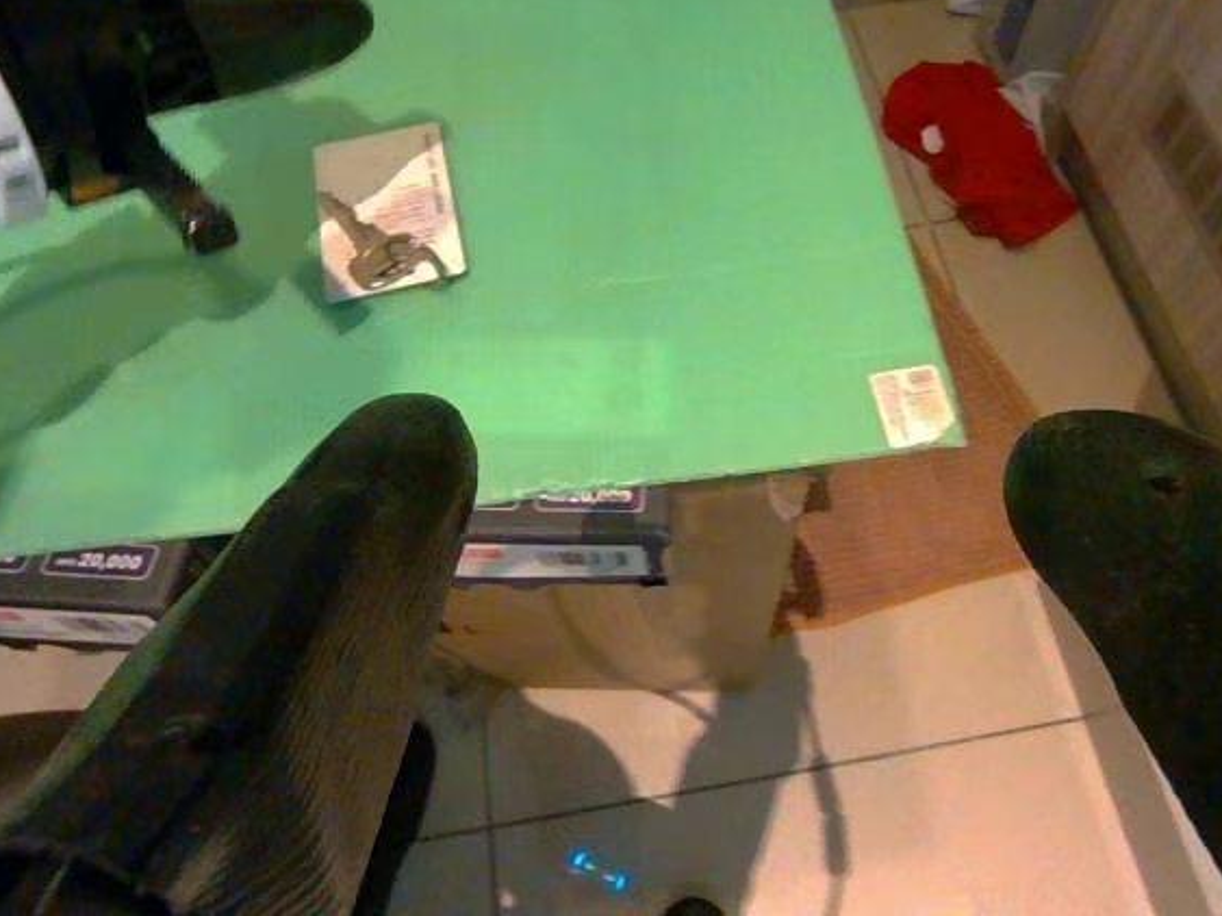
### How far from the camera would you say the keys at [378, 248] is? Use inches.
about 12.7 inches

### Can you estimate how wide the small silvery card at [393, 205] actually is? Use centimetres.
about 5.1 centimetres

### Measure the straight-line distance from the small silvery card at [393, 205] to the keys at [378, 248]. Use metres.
about 0.021 metres

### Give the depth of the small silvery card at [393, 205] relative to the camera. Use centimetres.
about 33.3 centimetres

